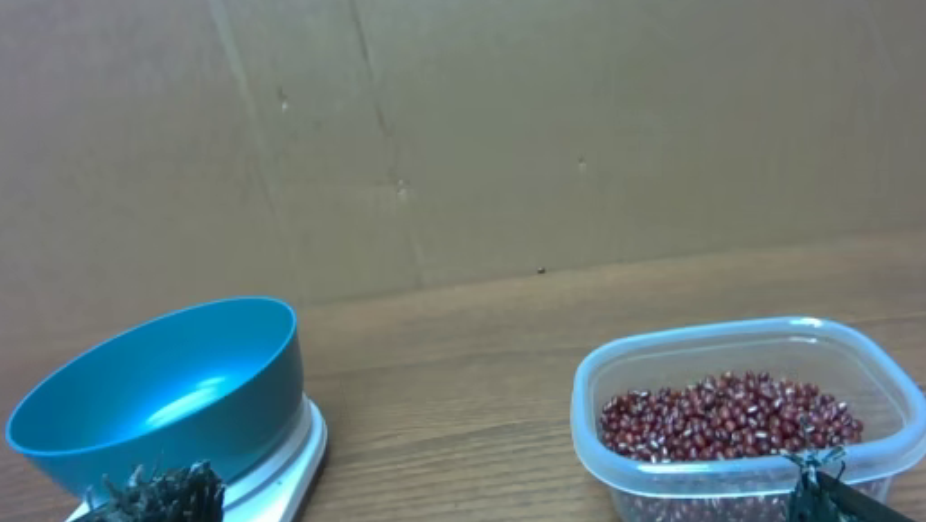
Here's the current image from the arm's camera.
Query: If the white scale at <267, 492> were nudged toward the picture's centre line, which way would it travel, left or right?
Result: right
Query: If the blue bowl at <175, 396> were pushed to the right in the image, would it end up nearer the photo's centre?
Result: yes
Query: Would the blue bowl at <175, 396> have to move leftward in the picture to reach its centre?
Result: no
